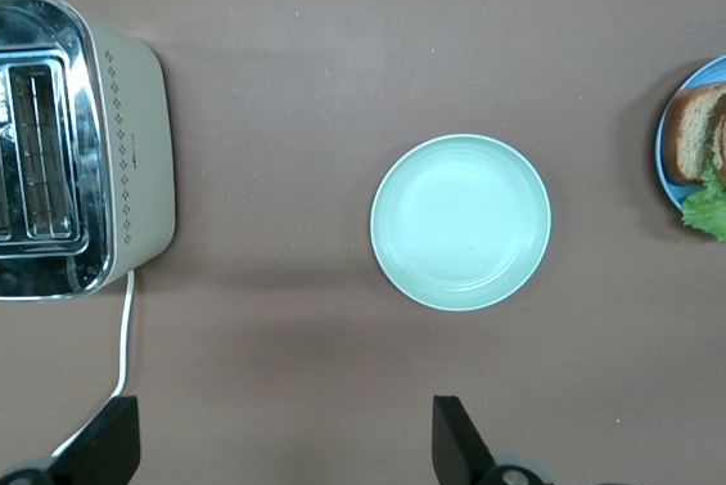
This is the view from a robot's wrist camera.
To wedge a folded napkin into the gap between the toaster at <41, 115> and the bread slice at <693, 106>, which side of the bread slice at <693, 106> should it go against, from the camera's view: right or left?

left

Quick one: tapping the bread slice at <693, 106> to move it farther from the toaster at <41, 115>. right or left side, as seen in the image?

left

